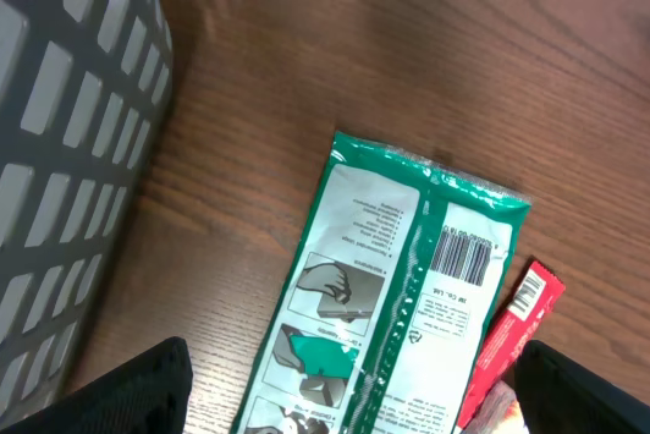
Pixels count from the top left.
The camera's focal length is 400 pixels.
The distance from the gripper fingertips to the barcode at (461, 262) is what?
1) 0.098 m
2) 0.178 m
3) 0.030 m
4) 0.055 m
2) 0.178 m
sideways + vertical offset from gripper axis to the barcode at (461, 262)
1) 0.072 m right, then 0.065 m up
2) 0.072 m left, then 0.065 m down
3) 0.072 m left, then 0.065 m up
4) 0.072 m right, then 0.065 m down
4) 0.072 m right, then 0.065 m down
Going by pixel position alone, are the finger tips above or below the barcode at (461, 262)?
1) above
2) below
2) below
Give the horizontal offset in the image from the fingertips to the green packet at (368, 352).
0.011 m right.
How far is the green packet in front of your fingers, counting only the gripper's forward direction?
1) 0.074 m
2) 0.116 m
2) 0.116 m
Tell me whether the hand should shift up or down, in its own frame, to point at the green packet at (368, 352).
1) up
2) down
2) down
